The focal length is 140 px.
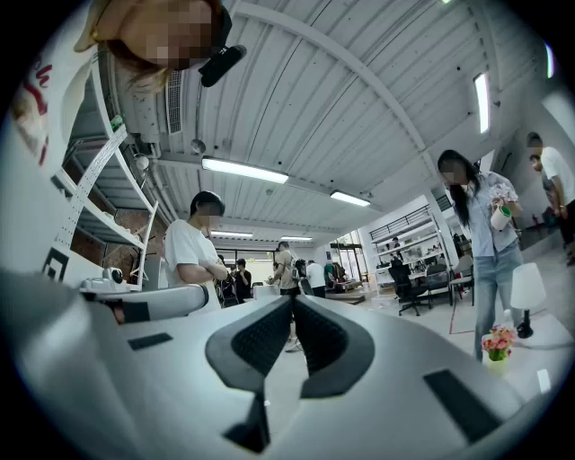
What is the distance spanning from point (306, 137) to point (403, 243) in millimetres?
3395

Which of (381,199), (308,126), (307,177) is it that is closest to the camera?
(308,126)

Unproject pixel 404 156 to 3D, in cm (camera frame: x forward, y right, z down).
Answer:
(205.8, 231.4, -143.3)

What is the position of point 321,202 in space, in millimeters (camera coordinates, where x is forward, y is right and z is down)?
(3452, 823, -662)

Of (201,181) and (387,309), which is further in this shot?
(387,309)

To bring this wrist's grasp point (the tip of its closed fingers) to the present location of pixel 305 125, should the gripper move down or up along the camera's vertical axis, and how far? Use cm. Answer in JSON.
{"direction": "up", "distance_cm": 144.9}

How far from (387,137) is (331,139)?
3.331 ft

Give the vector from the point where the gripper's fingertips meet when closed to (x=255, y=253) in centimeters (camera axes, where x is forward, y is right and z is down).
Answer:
(523.1, -136.3, 99.1)

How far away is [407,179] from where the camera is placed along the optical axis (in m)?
2.687

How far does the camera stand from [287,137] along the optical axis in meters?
1.748

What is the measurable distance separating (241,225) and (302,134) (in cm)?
283.5

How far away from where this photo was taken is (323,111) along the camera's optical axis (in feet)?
4.632

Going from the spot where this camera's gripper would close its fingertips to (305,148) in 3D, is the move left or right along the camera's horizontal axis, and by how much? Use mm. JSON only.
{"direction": "right", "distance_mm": 262}

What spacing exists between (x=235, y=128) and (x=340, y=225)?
4610mm

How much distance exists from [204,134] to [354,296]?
20.571 feet

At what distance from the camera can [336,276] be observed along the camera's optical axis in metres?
6.674

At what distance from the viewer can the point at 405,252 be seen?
2785 millimetres

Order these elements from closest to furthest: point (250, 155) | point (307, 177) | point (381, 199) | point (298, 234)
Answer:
point (250, 155), point (307, 177), point (381, 199), point (298, 234)

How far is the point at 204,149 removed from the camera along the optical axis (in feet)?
4.330

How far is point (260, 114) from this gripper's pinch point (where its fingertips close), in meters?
1.980

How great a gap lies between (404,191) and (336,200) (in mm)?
2166

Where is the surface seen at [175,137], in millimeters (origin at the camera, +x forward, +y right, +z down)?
(1360, -1604, -1283)

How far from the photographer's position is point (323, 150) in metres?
1.991

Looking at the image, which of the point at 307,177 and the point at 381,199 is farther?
the point at 381,199

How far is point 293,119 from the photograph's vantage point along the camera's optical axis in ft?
4.895

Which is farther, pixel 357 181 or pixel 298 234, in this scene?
pixel 298 234

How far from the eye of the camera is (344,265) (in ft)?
21.967
